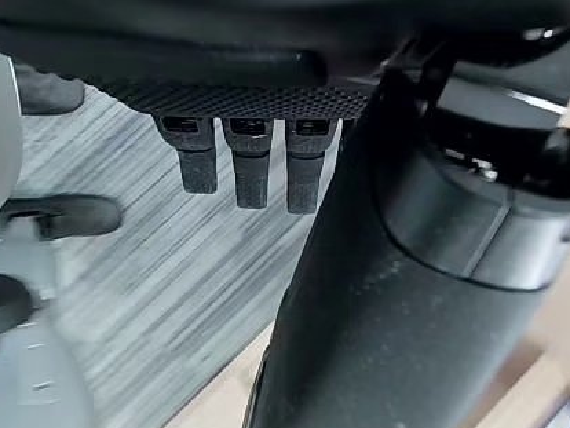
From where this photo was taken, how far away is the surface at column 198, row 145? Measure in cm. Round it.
16

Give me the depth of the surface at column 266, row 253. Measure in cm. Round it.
75

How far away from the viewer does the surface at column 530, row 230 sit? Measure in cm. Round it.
5

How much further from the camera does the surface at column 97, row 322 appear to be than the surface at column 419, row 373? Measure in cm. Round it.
60

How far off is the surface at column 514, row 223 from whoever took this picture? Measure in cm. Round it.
5

